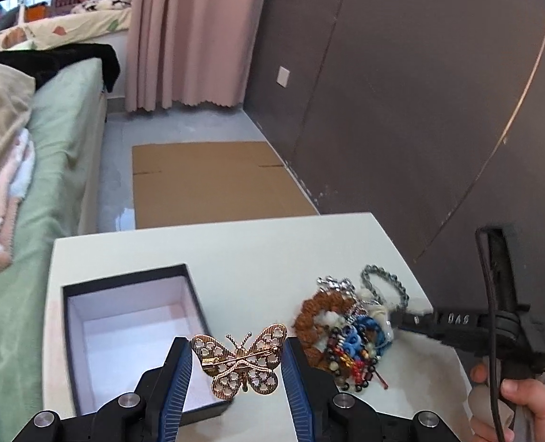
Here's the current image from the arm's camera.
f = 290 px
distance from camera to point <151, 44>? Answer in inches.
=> roughly 46.0 in
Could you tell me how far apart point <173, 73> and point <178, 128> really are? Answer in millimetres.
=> roughly 327 mm
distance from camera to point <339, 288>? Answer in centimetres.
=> roughly 31.3 cm
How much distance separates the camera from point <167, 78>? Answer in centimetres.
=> roughly 135.2 cm
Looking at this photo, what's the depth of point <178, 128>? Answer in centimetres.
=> roughly 141.7 cm
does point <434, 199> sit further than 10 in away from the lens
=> yep
